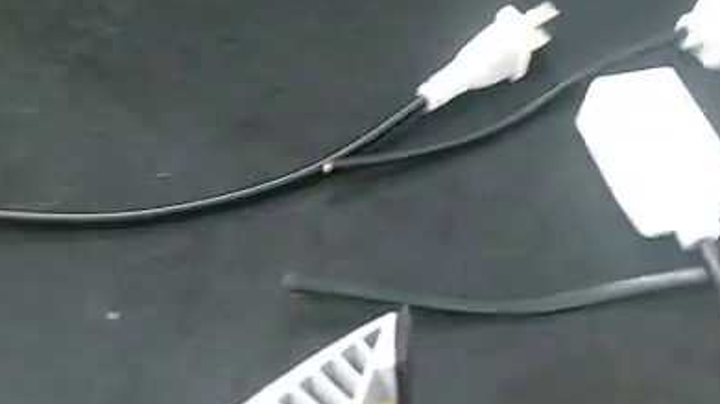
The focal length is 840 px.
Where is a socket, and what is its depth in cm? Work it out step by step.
Pixel: (661, 150)
Opposite edges: (613, 75), (707, 238)
Span in pixels = sqrt((707 - 613)**2 + (238 - 75)**2) = 188 px
Real span ~ 5.5 cm
Distance = focal length * real span / span in pixels = 840 * 5.5 / 188 = 24.6 cm
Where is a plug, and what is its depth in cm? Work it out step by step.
Pixel: (495, 52)
Opposite edges: (471, 38), (511, 80)
Span in pixels = sqrt((511 - 471)**2 + (80 - 38)**2) = 58 px
Real span ~ 1.7 cm
Distance = focal length * real span / span in pixels = 840 * 1.7 / 58 = 24.6 cm
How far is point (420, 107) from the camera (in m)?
0.24
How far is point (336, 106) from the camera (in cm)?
23.5
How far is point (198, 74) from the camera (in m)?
0.23
